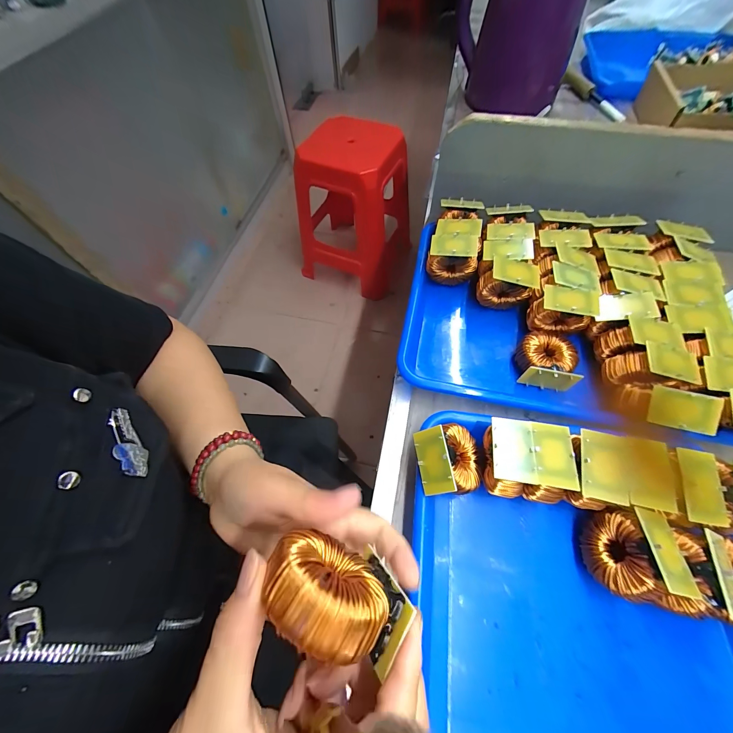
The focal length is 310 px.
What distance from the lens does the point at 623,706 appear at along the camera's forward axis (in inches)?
8.28

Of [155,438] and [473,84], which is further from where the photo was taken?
[473,84]

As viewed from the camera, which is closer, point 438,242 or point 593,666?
point 593,666

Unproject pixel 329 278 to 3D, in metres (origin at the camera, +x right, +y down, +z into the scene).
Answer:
(-0.150, -0.355, 1.248)

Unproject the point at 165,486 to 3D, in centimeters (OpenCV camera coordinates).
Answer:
(-14.7, 8.8, 22.7)

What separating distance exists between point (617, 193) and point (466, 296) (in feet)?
0.76

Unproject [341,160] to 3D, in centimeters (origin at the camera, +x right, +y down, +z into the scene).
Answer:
(-8.5, -71.7, 108.3)

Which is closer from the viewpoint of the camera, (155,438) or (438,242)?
(155,438)

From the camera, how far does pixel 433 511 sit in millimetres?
267

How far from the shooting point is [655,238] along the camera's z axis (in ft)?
1.16

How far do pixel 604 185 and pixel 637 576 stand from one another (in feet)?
1.38

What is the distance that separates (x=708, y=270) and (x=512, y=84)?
1.603 feet

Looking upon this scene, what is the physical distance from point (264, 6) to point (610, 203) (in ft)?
6.88

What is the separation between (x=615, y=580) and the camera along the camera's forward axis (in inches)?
8.70

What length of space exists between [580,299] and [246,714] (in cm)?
36.8

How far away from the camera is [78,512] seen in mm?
152

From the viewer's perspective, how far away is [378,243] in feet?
3.65

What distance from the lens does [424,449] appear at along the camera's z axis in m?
0.26

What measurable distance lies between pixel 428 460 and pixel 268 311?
117.2 cm

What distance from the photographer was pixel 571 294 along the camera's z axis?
0.30 m

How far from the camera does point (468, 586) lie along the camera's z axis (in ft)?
0.81

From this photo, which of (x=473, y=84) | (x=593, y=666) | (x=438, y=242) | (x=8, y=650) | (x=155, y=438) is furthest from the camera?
(x=473, y=84)

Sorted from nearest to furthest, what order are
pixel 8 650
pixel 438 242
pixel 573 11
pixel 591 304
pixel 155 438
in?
1. pixel 8 650
2. pixel 155 438
3. pixel 591 304
4. pixel 438 242
5. pixel 573 11
